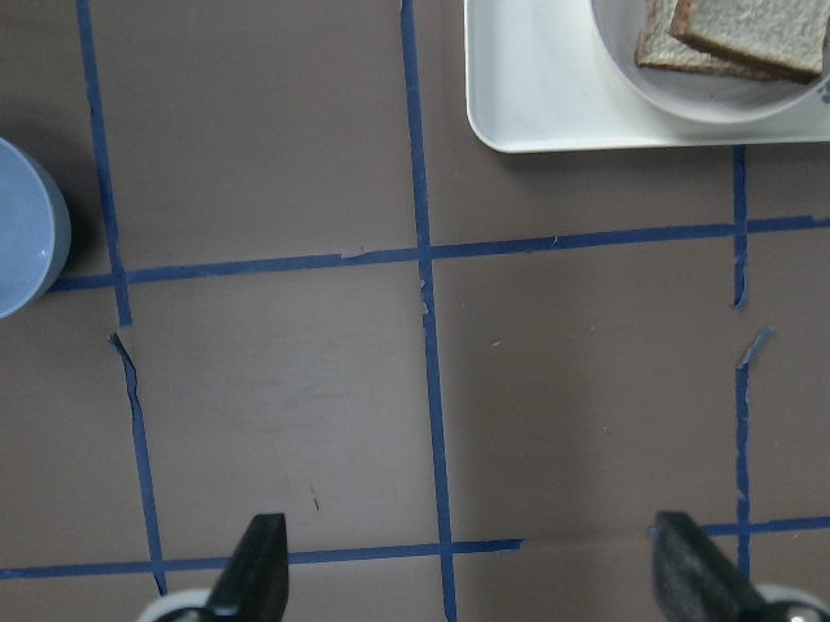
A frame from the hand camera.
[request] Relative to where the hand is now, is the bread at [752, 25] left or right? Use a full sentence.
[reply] To line up with the bread at [752, 25], the gripper must shift right.
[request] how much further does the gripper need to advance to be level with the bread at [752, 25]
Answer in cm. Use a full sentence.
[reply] In the gripper's forward direction, the gap from the tips to the bread at [752, 25] measures 26.8 cm.
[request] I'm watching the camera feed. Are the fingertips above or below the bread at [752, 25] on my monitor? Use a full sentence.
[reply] The fingertips appear below the bread at [752, 25] in the image.
